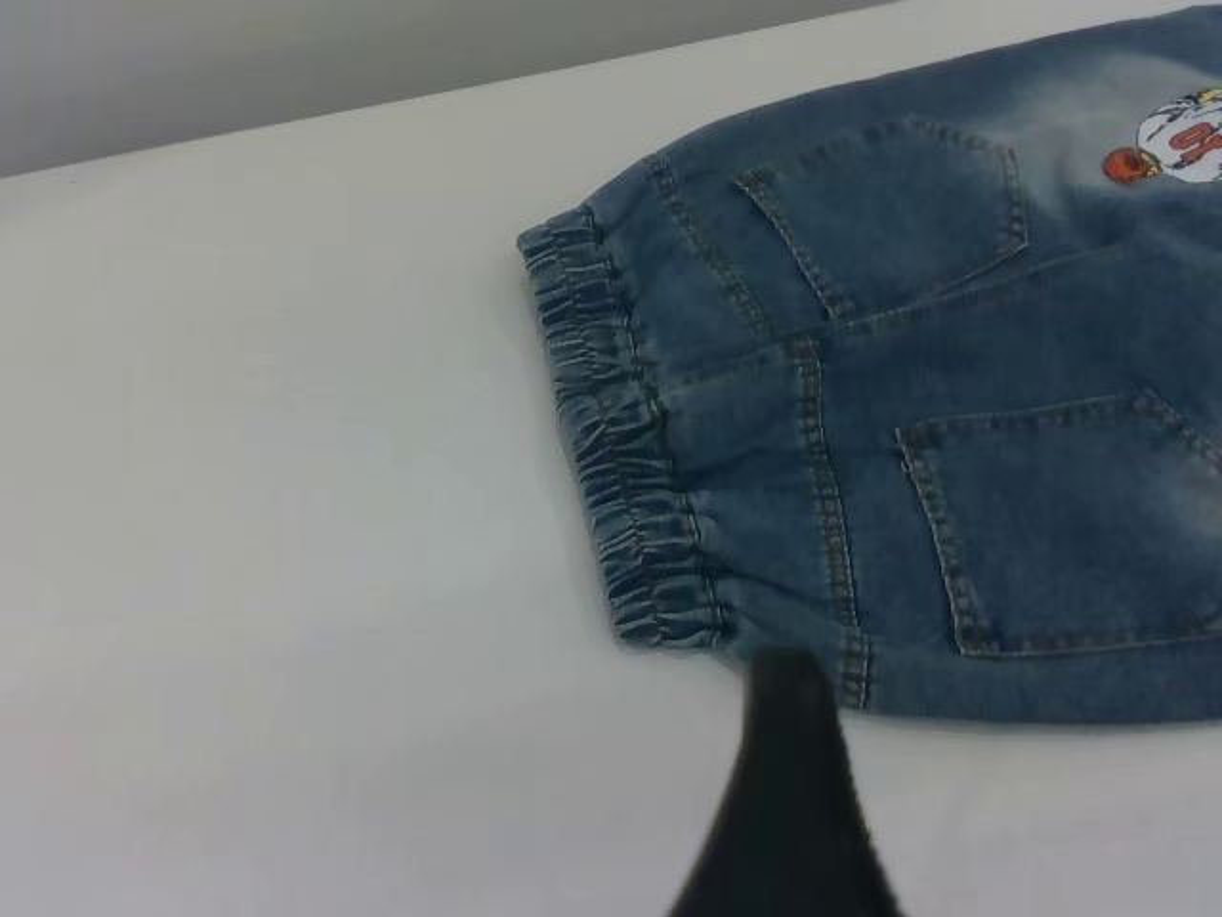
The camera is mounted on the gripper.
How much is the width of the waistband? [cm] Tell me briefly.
I'd estimate 4.5 cm.

